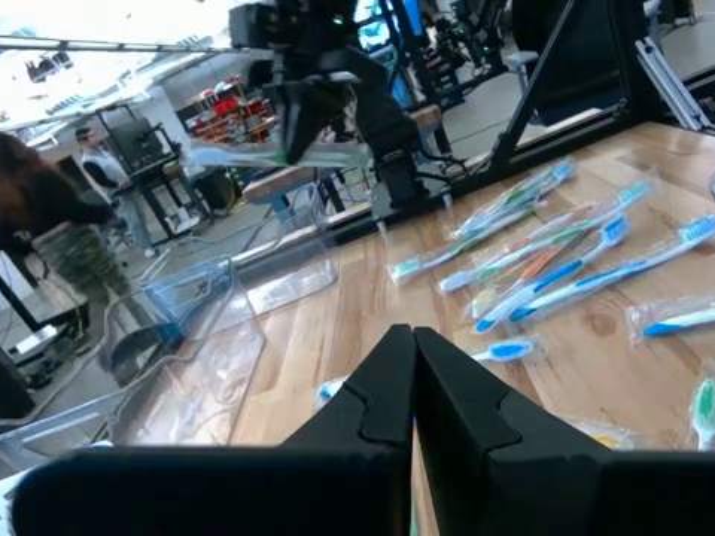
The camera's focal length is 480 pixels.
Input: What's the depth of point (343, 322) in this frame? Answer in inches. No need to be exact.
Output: Approximately 24 in
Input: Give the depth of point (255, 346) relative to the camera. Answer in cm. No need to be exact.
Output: Approximately 65 cm
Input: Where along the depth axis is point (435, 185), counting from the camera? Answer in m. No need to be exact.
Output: Approximately 0.89 m
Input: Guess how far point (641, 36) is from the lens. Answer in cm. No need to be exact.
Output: Approximately 75 cm
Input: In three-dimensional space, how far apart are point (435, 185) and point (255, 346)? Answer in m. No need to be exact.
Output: Approximately 0.45 m
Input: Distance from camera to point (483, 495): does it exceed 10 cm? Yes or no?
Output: No
